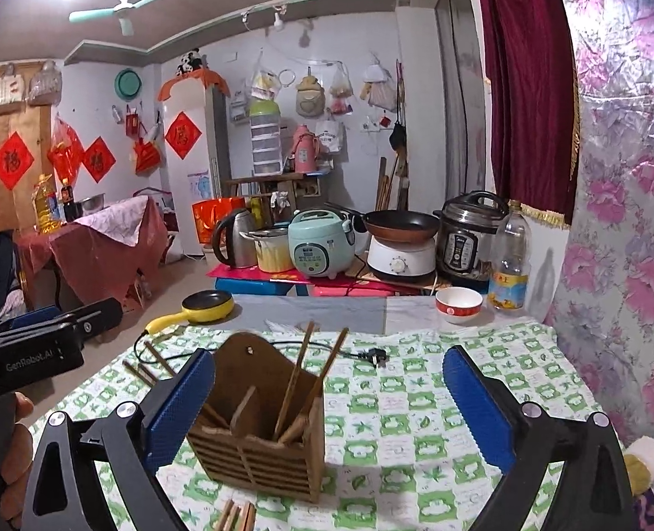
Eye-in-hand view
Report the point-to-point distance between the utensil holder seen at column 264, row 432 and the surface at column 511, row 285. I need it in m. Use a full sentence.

The distance separating the utensil holder seen at column 264, row 432 and the surface at column 511, row 285 is roughly 0.62 meters.

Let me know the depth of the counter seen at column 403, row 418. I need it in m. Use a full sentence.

Along the camera's viewing axis, the counter seen at column 403, row 418 is 0.36 meters out.

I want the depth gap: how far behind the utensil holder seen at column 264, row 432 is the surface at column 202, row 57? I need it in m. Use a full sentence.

The camera's distance to the surface at column 202, row 57 is greater than its distance to the utensil holder seen at column 264, row 432 by 1.80 meters.

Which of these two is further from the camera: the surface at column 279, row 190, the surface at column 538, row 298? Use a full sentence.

Depth comparison of the surface at column 279, row 190 and the surface at column 538, row 298: the farther is the surface at column 279, row 190.

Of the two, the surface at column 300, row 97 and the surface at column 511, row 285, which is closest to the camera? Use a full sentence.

Between the surface at column 511, row 285 and the surface at column 300, row 97, the nearer to the camera turns out to be the surface at column 511, row 285.

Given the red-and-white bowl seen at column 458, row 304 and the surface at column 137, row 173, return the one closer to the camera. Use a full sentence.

Measured from the camera, the closer of the red-and-white bowl seen at column 458, row 304 and the surface at column 137, row 173 is the red-and-white bowl seen at column 458, row 304.

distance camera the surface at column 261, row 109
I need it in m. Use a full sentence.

The surface at column 261, row 109 sits 1.90 meters from the camera.

